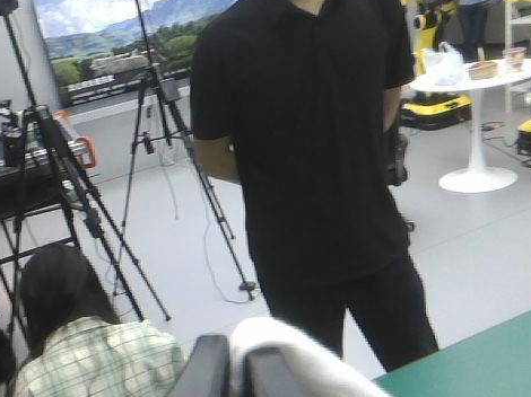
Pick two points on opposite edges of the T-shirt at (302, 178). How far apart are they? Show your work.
Actual size ≈ 56.3 cm
Edge pixels: (302, 10), (302, 282)
Apparent size = 282 - 10 = 272 px
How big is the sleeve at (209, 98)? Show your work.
Actual size ≈ 20.3 cm
Edge pixels: (206, 28), (212, 139)
Apparent size = √((212 - 206)² + (139 - 28)²) = 111 px
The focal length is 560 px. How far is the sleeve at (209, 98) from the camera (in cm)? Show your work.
Depth = focal length · actual size / apparent size = 560 · 20.3 / 111 = 102.4 cm
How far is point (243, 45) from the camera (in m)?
1.000
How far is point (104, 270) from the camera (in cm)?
334.9
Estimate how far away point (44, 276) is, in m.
1.177
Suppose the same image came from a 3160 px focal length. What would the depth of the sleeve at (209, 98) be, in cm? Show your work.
Depth = focal length · actual size / apparent size = 3160 · 20.3 / 111 = 577.9 cm
